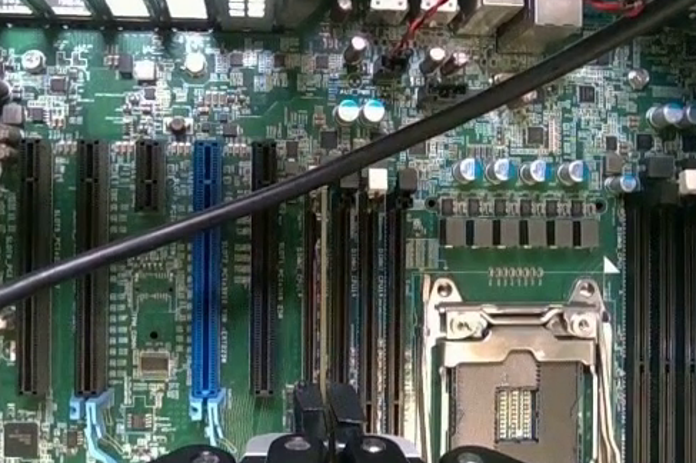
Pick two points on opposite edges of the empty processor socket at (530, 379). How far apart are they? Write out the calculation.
Physical size ≈ 6.0 cm
Edge pixels: (442, 375), (594, 383)
Size in the image = √((594 - 442)² + (383 - 375)²) = 152 px
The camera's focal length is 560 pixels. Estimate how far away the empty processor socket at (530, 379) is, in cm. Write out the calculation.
Distance from the camera = focal length · physical size / size in the image = 560 · 6.0 / 152 = 22.1 cm
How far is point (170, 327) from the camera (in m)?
0.206
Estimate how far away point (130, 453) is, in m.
0.204
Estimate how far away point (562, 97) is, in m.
0.215
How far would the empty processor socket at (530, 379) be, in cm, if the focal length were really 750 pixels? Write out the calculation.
Distance from the camera = focal length · physical size / size in the image = 750 · 6.0 / 152 = 29.6 cm
